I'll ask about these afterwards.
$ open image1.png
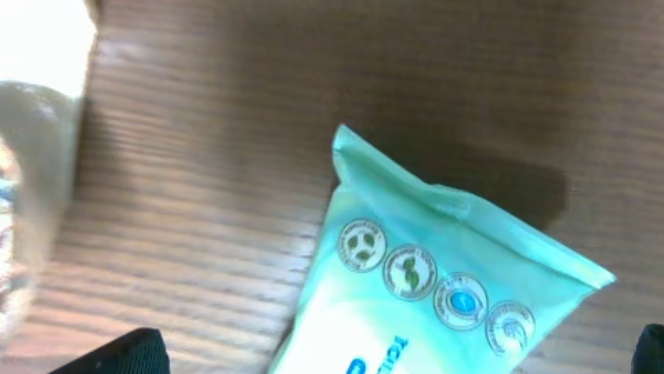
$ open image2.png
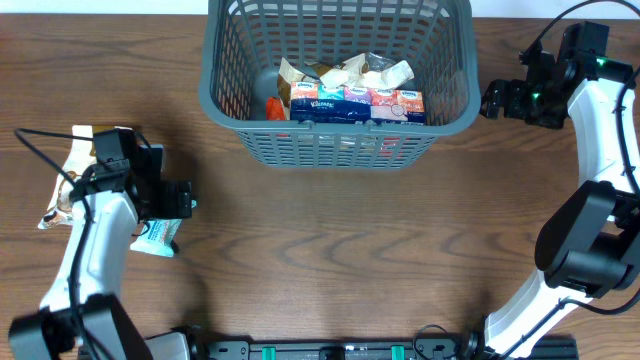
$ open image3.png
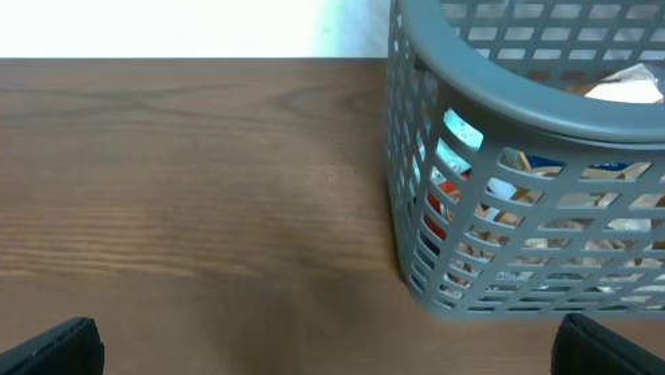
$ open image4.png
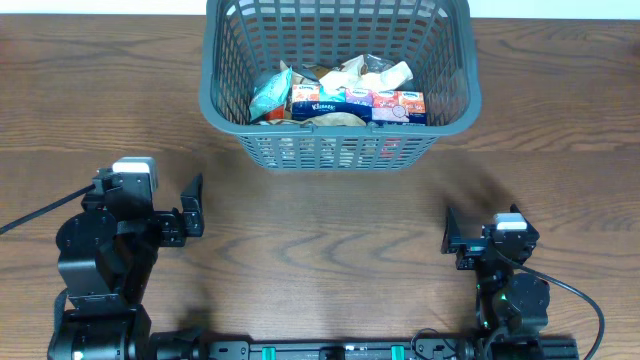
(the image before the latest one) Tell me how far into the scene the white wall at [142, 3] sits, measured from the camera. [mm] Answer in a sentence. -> The white wall at [142, 3] is at a depth of 559 millimeters.
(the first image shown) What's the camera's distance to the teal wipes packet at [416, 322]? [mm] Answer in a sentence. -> As far as I can tell, the teal wipes packet at [416, 322] is 116 millimeters from the camera.
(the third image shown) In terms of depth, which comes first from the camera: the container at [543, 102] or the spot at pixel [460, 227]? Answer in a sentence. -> Looking at the container at [543, 102] and the spot at pixel [460, 227], what sits nearer the lens is the container at [543, 102].
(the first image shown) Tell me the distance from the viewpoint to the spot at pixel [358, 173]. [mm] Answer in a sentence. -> Relative to the camera, the spot at pixel [358, 173] sits at a depth of 131 millimeters.
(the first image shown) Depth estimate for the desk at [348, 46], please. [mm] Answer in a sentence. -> From where the picture was taken, the desk at [348, 46] is about 146 millimeters away.
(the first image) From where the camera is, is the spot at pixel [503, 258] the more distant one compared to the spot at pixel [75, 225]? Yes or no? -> No.
